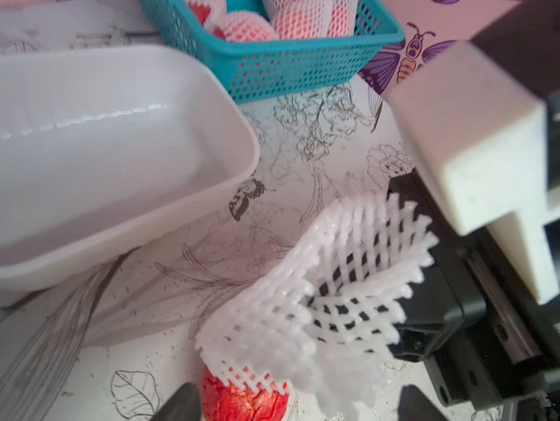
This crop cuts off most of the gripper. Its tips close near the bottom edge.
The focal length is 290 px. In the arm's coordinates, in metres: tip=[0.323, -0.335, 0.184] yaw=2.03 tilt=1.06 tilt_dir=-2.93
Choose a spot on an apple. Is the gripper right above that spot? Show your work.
Apple: pixel (244, 412)
Spot straight below the gripper: (230, 411)
Gap right in the picture ~ 0.009 m
Gap up in the picture ~ 0.000 m
Picture right, in the arm's axes = (cos(yaw), sin(yaw)) = (cos(2.03), sin(2.03)) = (-0.443, 0.896)
Picture up, in the arm's axes = (-sin(yaw), cos(yaw)) = (-0.896, -0.443)
Move = gap right * picture right + gap up * picture up = 0.009 * (-0.443, 0.896) + 0.000 * (-0.896, -0.443) = (-0.004, 0.008) m
Target = tip + move = (0.323, -0.335) + (-0.004, 0.008) = (0.319, -0.327) m
Length of the move = sqrt((-0.004)**2 + 0.008**2) = 0.009 m
Lined up (within 0.02 m)? 0.009 < 0.02, so yes
